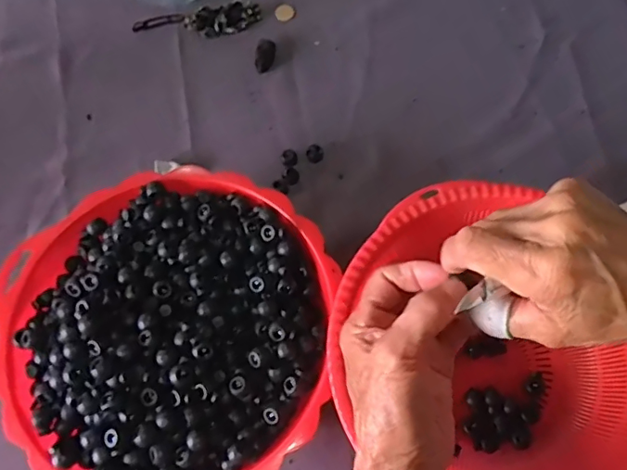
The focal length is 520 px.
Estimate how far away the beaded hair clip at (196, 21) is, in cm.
53.5
